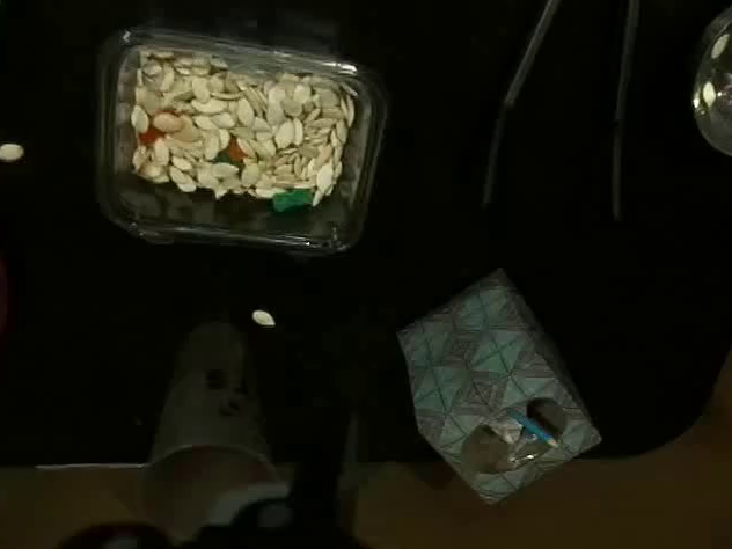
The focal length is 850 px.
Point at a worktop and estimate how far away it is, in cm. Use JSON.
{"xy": [79, 331], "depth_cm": 70.2}
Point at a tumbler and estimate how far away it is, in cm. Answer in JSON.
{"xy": [207, 405], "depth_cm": 61.0}
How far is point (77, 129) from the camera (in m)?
0.61
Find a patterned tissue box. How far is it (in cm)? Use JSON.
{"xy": [484, 370], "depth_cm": 66.6}
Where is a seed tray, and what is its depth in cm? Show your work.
Position in the image: (202, 224)
Opposite edges: (97, 128), (379, 153)
Apparent size = sqrt((379 - 97)^2 + (153 - 128)^2) = 283 px
Actual size ≈ 18.7 cm
Distance from the camera = focal length * actual size / apparent size = 850 * 18.7 / 283 = 56.2 cm
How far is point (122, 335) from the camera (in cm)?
71.1
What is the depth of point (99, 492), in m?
0.76
